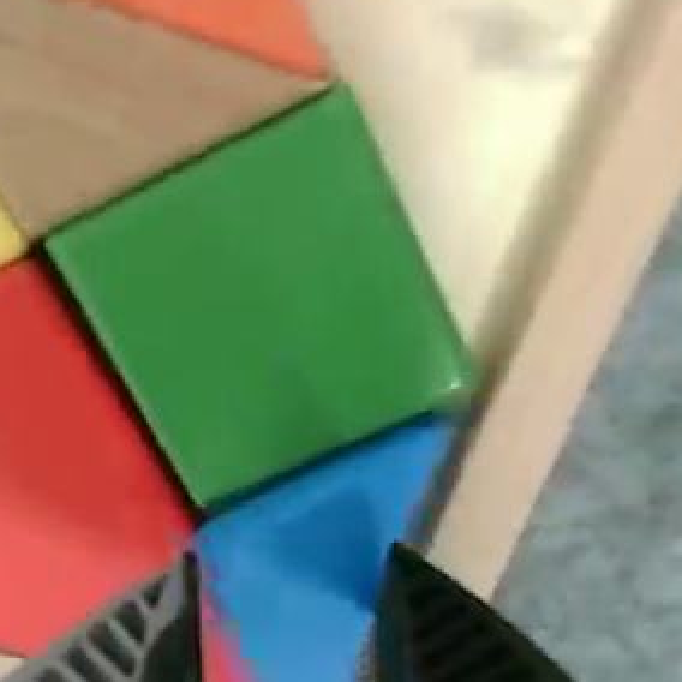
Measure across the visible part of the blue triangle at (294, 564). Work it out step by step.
True size ≈ 2.1 cm
Edge pixels: (203, 531), (376, 595)
Size in the image = √((376 − 203)² + (595 − 531)²) = 184 px
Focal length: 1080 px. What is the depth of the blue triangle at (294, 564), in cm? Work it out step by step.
Depth = focal length × true size / size in the image = 1080 × 2.1 / 184 = 12.3 cm
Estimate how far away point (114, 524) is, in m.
0.127
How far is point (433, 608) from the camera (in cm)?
11.4
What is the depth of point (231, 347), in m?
0.118
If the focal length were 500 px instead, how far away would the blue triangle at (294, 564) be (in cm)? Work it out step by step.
Depth = focal length × true size / size in the image = 500 × 2.1 / 184 = 5.7 cm
